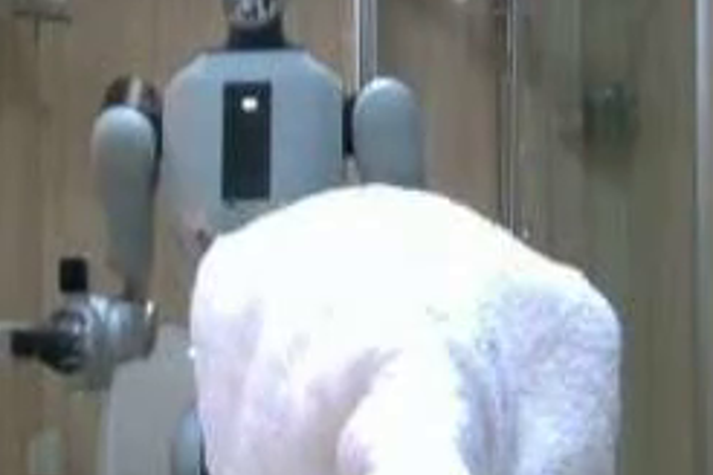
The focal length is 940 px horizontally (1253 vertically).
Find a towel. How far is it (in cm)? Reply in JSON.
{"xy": [401, 395], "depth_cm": 20.4}
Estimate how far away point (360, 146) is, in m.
1.470
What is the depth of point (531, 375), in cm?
23.2
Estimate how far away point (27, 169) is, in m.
3.025
